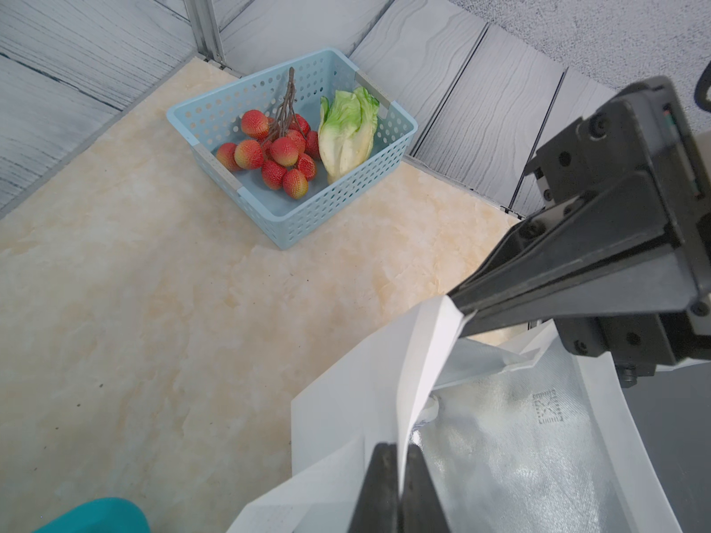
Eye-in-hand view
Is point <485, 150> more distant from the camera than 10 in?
yes
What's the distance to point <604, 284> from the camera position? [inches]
3.5 in from the camera.
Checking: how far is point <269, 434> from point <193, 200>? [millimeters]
About 314 mm.
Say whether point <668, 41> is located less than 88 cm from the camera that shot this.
yes
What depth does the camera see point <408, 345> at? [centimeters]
10.2 cm or so.
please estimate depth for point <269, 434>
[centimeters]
That's 34.0 cm.
